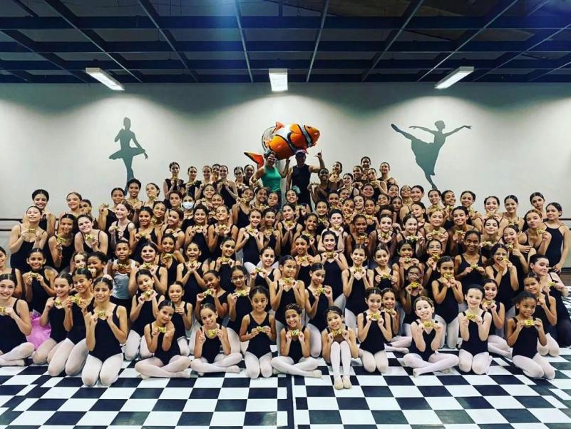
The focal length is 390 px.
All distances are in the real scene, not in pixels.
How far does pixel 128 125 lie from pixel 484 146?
28.0ft

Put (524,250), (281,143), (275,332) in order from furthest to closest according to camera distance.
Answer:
(281,143)
(524,250)
(275,332)

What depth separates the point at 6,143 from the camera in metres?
9.25

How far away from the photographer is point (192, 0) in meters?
7.12

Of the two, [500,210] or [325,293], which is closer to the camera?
[325,293]

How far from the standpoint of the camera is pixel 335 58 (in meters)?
9.05

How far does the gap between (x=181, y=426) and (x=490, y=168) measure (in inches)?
354

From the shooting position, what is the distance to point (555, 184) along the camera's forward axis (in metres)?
9.52

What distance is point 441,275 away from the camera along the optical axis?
16.1ft

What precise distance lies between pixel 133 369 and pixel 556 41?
8554 mm

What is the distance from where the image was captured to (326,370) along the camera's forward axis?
429cm

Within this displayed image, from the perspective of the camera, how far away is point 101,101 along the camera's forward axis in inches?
365

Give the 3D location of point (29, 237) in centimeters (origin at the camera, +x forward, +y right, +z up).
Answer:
(531, -352, -31)

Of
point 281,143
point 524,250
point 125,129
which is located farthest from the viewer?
point 125,129

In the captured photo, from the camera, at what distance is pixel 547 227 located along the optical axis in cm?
580

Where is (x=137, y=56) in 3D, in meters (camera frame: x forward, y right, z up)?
(8.75, -3.33, 3.57)

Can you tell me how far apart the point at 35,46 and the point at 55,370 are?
225 inches

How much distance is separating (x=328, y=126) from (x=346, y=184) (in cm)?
238

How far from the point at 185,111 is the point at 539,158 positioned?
8.56 meters

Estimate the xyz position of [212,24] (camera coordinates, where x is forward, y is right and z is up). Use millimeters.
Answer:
(5976, -1130, 2914)

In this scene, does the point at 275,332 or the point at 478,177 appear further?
the point at 478,177

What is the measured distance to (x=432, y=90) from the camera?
935cm
